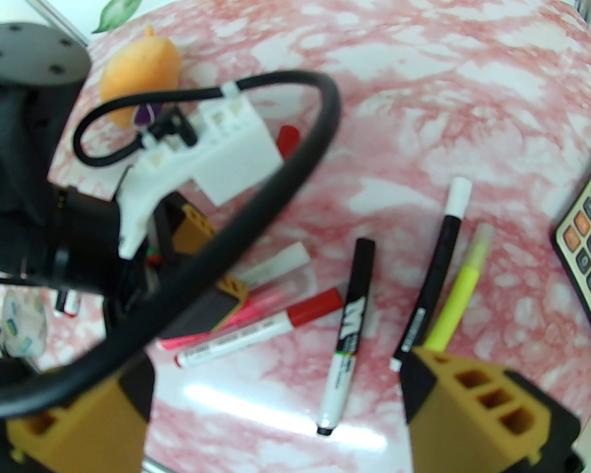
The point at 430,261 has a depth from the camera of 199 millimetres.
Measured point to point, the point at 430,261 and the point at 132,30 are 660 millimetres apart.
From where the picture was taken, the point at 244,286 is about 209 millimetres away.
The estimated depth of the point at 132,30 from the camera is 488 millimetres.
From the viewpoint of this photo, the point at 292,394 is 202 millimetres away.
In this photo, of the point at 505,288 and the point at 67,359, the more distant one is the point at 67,359.
From where the picture was taken, the point at 323,207 is about 238 millimetres away.
